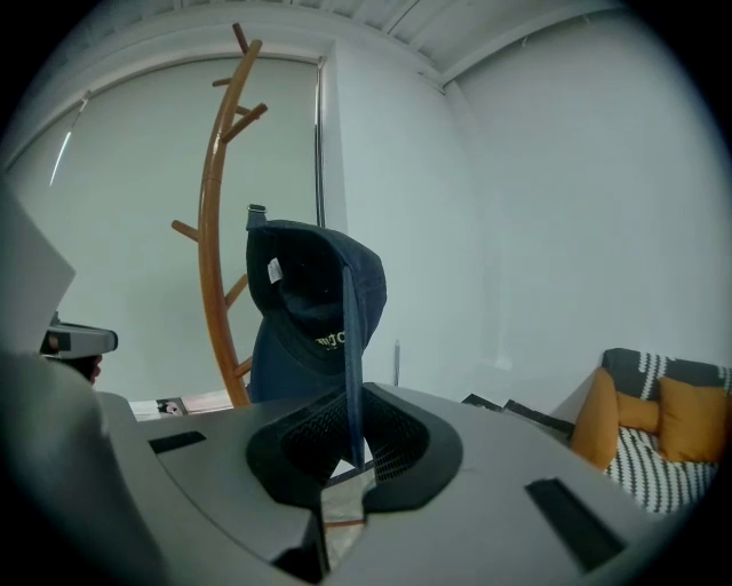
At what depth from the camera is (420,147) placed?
2.212 ft

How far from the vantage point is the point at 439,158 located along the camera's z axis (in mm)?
739

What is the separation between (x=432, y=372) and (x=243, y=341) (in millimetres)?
919

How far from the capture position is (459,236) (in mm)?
833

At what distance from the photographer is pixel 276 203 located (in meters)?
0.617

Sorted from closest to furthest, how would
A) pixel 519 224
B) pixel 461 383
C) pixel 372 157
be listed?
pixel 372 157 → pixel 519 224 → pixel 461 383

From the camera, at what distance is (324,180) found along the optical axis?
2.163ft

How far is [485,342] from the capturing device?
0.993 metres

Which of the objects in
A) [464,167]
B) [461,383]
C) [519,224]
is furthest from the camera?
[461,383]

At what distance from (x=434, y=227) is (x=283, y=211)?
0.668 m

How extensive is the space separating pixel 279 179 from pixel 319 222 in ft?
0.848

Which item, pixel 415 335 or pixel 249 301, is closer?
pixel 249 301

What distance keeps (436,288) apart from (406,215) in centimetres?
36.0

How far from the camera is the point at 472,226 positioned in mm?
888

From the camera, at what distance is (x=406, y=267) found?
0.685 metres

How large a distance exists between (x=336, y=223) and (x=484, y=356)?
3.972 ft

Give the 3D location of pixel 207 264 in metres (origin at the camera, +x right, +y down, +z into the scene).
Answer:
(-0.223, -0.040, 0.191)

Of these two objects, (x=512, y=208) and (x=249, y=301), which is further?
(x=512, y=208)

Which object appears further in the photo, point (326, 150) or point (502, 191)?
point (502, 191)

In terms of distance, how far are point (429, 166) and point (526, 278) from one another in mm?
784

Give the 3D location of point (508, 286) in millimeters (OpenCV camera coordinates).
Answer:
(823, -39, 837)

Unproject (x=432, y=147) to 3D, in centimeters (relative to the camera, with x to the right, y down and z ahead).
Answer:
(34.9, -76.9, 71.3)

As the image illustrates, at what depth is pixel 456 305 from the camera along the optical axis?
86.4 centimetres
